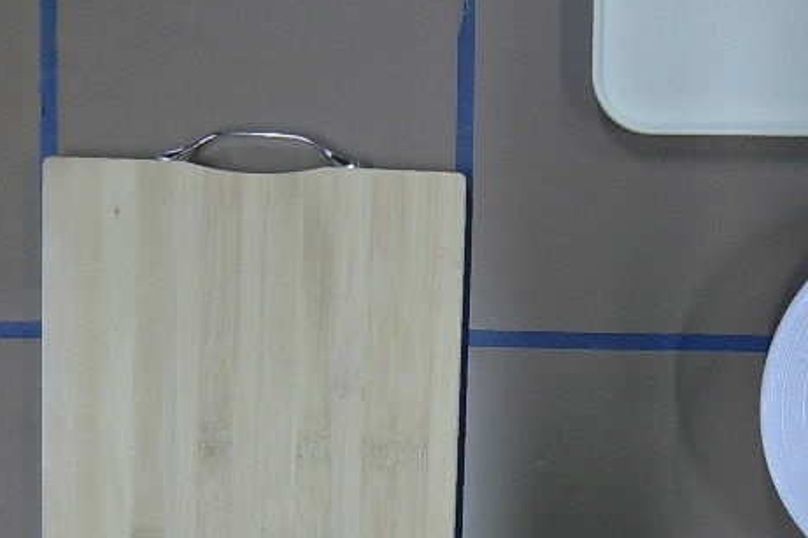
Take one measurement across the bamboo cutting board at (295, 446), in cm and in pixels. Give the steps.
Physical size ≈ 23.9 cm
Endpoints: (43, 439), (456, 452)
Size in pixels = √((456 - 43)² + (452 - 439)²) = 413 px
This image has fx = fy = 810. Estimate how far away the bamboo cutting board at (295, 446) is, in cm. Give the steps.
Depth = focal length × physical size / size in pixels = 810 × 23.9 / 413 = 46.9 cm
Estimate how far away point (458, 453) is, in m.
0.48
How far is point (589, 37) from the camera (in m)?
0.47
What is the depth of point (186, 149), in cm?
46.6
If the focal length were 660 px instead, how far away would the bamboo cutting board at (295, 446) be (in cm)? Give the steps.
Depth = focal length × physical size / size in pixels = 660 × 23.9 / 413 = 38.2 cm
